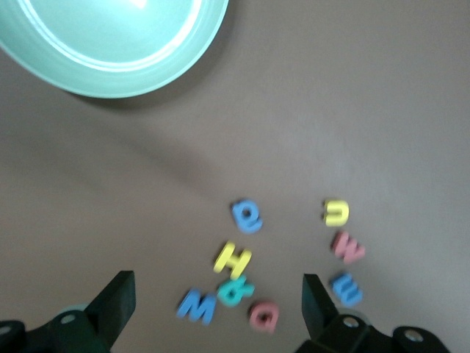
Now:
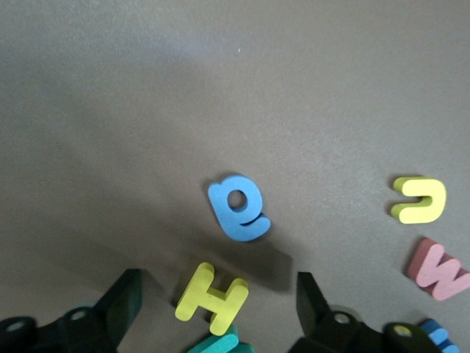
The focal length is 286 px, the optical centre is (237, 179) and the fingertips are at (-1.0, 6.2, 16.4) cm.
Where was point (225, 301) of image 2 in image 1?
[239, 261]
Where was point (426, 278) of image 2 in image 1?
[339, 252]
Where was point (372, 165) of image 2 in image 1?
[313, 193]
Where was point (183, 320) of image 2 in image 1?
[217, 272]
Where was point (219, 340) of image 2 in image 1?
[234, 282]
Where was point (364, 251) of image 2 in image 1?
[309, 238]
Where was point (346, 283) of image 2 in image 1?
[300, 255]
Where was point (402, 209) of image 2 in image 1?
[327, 219]
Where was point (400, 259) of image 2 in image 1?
[327, 242]
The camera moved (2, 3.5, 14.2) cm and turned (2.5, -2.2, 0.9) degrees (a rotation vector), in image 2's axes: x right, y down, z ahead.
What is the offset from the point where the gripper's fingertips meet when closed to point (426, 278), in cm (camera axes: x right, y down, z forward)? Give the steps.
Same point in image 1: (339, 252)
Lens distortion: small
Without the rotation = (339, 252) rotated by (-2.5, 2.2, -0.9) degrees = (354, 265)
Disparity in x = 354 − 426 = -72 px
Pixels from centre = 354 − 237 = 117 px
Depth = (focal length × move right − pixels from centre × move ahead) / disparity = (286 × 2 − 117 × 14.2) / (-72) = (572 − 1661.4) / (-72) = -1089.4 / (-72) = 15.1 cm
Right of the camera = (x − centre x) × depth / focal length = (426 − 237) × 15.1 / 286 = 10.0 cm
Down from the camera = (y − centre y) × depth / focal length = (278 − 179) × 15.1 / 286 = 5.2 cm
Offset = (right, down, depth) − fingertips = (10.0, 5.2, 15.1) − (-1.0, 6.2, 16.4) = (11.0, -1.0, -1.3) cm
Between the fingers? no
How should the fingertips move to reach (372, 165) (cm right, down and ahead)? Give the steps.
Same point in image 1: (313, 193)
Lens distortion: small
Without the rotation = (313, 193) rotated by (-2.5, 2.2, -0.9) degrees = (325, 204)
Disparity in x = 325 − 372 = -47 px
Pixels from centre = 325 − 237 = 88 px
Depth = (focal length × move right − pixels from centre × move ahead) / disparity = (286 × 2 − 88 × 14.2) / (-47) = (572 − 1249.6) / (-47) = -677.6 / (-47) = 14.4 cm
Right of the camera = (x − centre x) × depth / focal length = (372 − 237) × 14.4 / 286 = 6.8 cm
Down from the camera = (y − centre y) × depth / focal length = (165 − 179) × 14.4 / 286 = -0.7 cm
Offset = (right, down, depth) − fingertips = (6.8, -0.7, 14.4) − (-1.0, 6.2, 16.4) = (7.8, -6.9, -2.0) cm
Between the fingers? no
